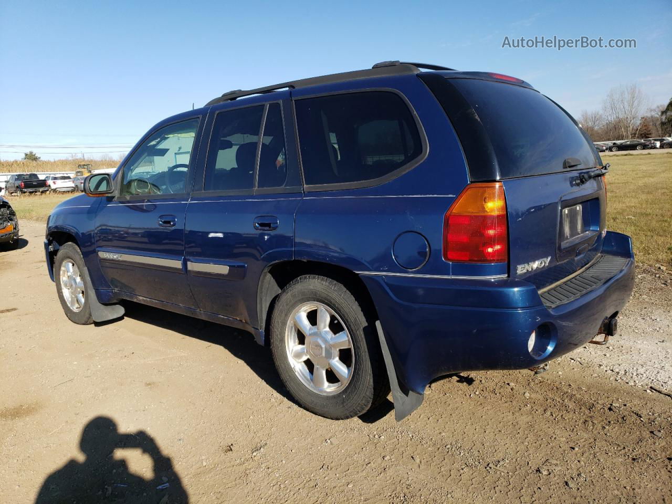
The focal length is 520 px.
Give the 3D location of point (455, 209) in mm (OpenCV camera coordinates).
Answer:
(564, -201, 2438)

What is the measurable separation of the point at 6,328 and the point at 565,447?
5.28 meters

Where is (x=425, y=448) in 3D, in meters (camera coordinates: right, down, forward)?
(0.48, 1.06, 2.81)

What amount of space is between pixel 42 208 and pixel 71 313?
18.9m

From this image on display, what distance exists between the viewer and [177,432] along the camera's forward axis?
312cm

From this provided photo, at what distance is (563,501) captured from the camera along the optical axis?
2.31m

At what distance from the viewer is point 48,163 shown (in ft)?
177

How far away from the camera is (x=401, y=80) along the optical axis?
2.80 metres

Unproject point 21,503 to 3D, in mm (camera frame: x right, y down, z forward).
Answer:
(-1534, 1227, 2527)

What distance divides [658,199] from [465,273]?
1228 cm

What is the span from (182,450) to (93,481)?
46 cm

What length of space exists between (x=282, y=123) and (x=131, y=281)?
6.80 ft

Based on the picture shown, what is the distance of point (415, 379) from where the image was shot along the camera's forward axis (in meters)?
2.67

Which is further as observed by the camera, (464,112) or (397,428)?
(397,428)

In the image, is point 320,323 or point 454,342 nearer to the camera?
point 454,342

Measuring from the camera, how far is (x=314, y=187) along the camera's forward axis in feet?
10.1

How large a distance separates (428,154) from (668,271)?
473cm

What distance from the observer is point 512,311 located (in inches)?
92.7

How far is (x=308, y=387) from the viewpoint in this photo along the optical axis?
318 centimetres

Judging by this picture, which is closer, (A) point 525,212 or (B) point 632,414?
(A) point 525,212

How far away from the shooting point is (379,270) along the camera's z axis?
104 inches
